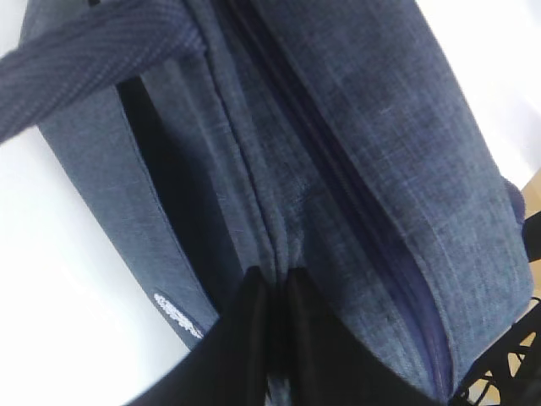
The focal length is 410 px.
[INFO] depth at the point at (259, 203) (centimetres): 10.4
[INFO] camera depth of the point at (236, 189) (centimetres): 10.5
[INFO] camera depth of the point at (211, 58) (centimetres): 10.0
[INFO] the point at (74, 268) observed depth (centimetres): 24.1
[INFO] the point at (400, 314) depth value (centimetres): 11.6
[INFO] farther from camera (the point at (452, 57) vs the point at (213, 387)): point at (452, 57)
